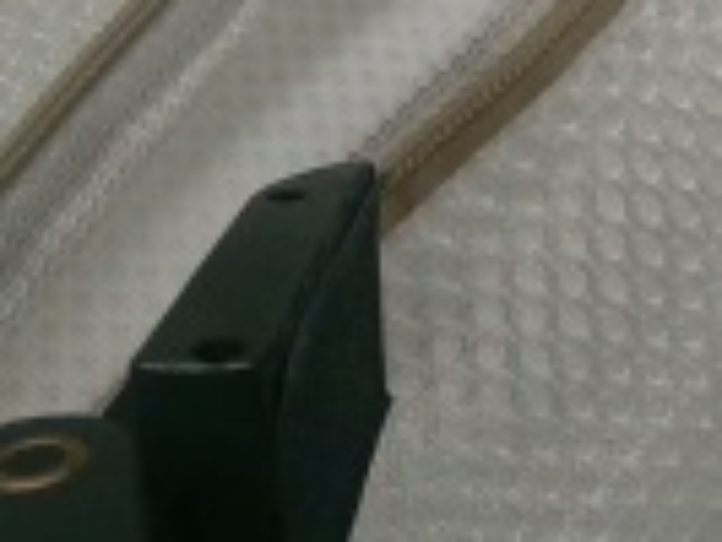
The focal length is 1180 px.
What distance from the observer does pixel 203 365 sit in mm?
66

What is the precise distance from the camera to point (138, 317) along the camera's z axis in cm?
13.2

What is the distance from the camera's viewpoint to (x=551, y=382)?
126mm

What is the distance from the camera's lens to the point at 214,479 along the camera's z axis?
0.219ft

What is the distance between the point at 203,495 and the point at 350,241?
0.95 inches

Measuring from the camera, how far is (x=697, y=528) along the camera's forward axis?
0.126 metres

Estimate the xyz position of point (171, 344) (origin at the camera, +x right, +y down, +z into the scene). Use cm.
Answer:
(-1.0, 0.4, 6.9)

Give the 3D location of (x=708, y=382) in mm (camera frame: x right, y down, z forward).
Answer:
(39, 13, 129)

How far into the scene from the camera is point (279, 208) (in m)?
0.087

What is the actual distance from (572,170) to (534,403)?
0.026m

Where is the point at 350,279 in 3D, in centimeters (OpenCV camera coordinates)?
(0.0, 0.1, 8.5)

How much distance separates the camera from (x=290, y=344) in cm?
7.1

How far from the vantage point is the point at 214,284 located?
0.076 meters

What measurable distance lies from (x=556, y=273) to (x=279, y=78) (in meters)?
0.043

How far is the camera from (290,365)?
70mm
